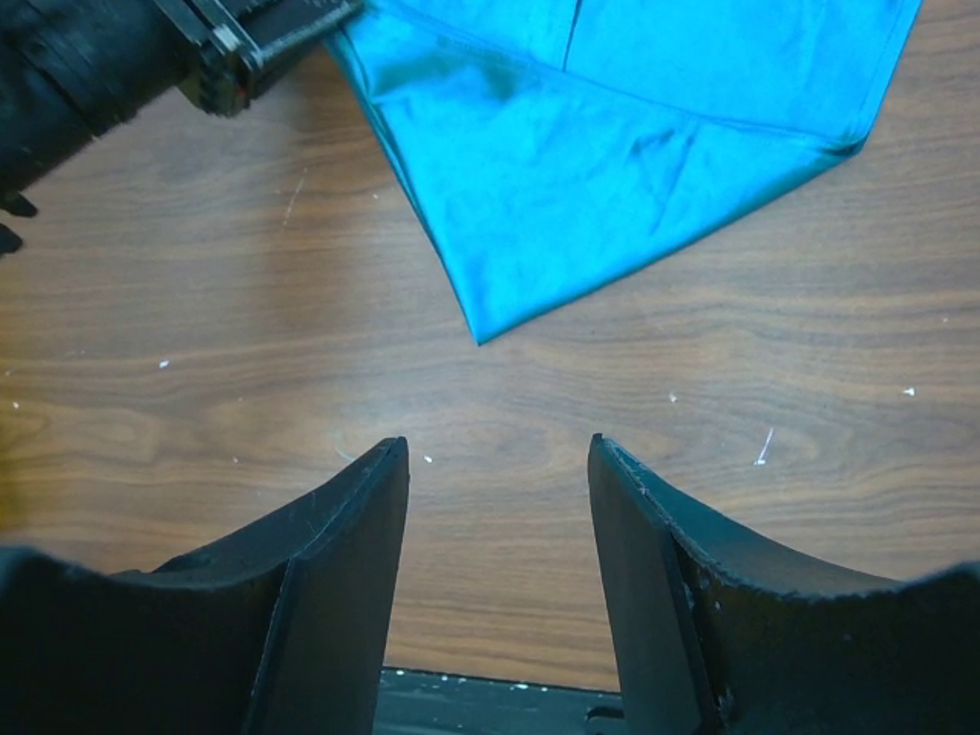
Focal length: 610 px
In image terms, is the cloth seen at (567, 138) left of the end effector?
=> no
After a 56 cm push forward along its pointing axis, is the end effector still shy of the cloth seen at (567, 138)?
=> no
